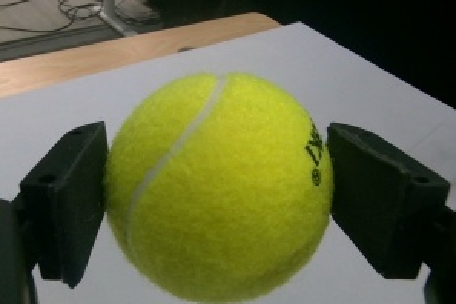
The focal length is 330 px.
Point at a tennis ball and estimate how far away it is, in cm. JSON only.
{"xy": [218, 175], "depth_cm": 8.2}
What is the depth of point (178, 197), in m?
0.083
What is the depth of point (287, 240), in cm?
8.7
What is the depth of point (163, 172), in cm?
8.5
